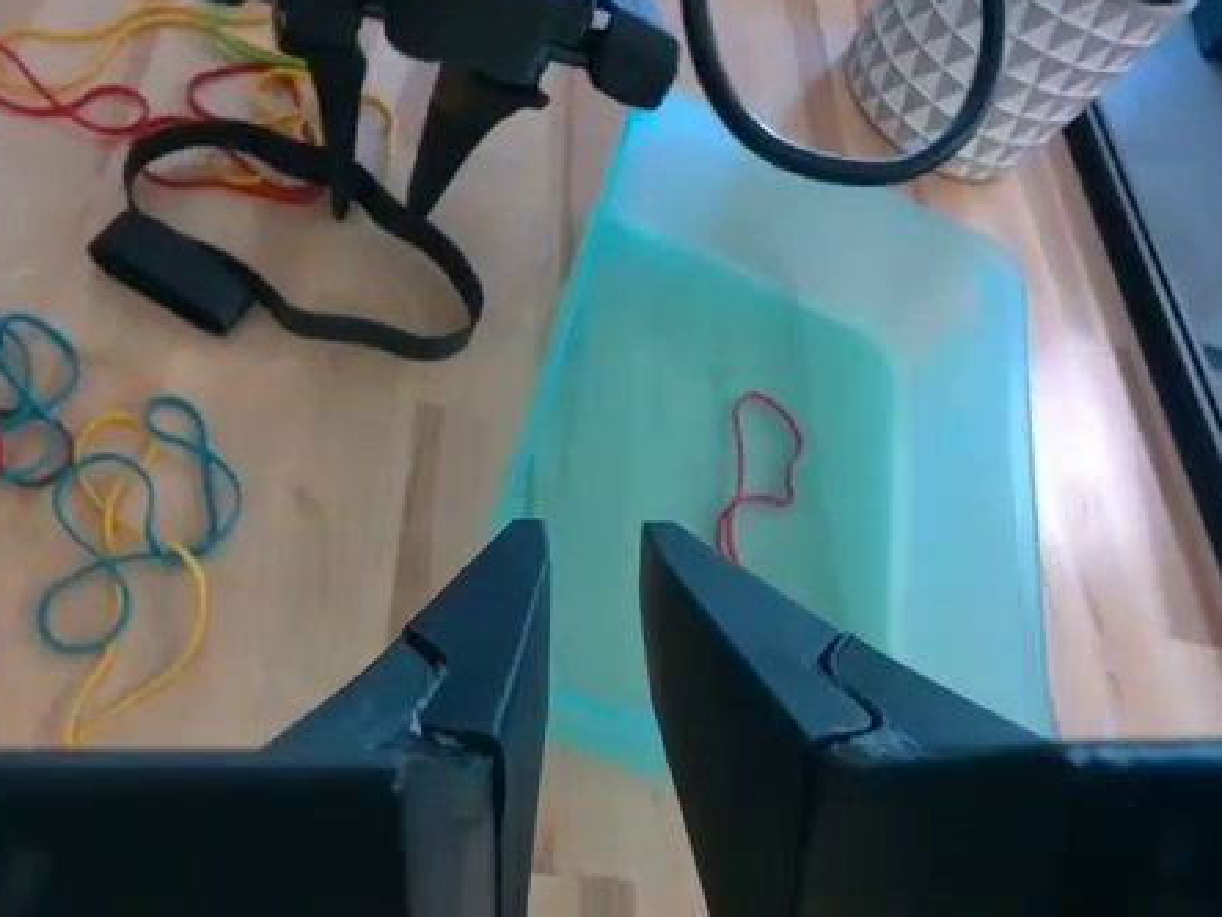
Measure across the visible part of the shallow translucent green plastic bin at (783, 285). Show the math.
Real span ≈ 20.1 cm
Edge pixels: (525, 443), (1028, 413)
Span in the image = √((1028 - 525)² + (443 - 413)²) = 504 px
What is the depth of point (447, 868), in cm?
3.8
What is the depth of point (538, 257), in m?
0.388
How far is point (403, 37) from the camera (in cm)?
26.8
